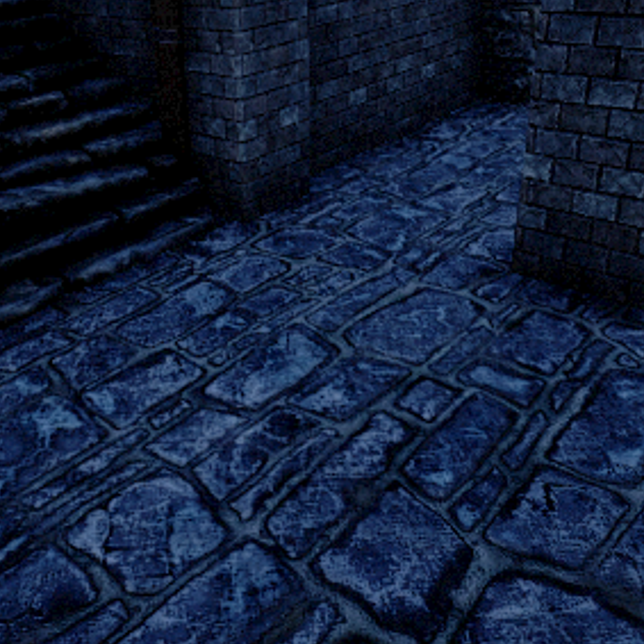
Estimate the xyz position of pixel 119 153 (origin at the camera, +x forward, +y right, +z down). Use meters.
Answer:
(6.40, -1.90, -1.58)

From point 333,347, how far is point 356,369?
281 mm

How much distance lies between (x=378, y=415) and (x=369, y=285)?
1518 millimetres

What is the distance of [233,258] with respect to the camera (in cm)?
589

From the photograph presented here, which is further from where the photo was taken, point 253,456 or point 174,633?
point 253,456

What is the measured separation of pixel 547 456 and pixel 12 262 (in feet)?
12.4

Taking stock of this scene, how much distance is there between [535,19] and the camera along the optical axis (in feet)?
30.3

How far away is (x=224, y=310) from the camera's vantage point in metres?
5.17

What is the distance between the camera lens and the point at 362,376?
4524 millimetres

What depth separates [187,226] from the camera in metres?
6.16

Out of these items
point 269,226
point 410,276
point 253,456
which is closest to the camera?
point 253,456

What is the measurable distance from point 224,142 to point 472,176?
2686 millimetres

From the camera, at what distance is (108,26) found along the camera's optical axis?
267 inches

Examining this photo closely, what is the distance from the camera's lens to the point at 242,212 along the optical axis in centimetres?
647

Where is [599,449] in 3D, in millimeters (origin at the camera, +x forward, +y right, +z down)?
(4044, 1351, 603)

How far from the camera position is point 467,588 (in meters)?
3.27

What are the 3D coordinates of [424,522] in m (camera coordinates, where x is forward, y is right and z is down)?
(3.57, 0.43, 0.88)

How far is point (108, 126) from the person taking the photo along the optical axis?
657cm

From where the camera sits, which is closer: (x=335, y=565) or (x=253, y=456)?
(x=335, y=565)

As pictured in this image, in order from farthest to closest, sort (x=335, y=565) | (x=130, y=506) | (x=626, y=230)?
(x=626, y=230)
(x=130, y=506)
(x=335, y=565)

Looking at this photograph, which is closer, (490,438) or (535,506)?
(535,506)

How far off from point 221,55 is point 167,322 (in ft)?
7.81

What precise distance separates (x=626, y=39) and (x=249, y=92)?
2.84 metres
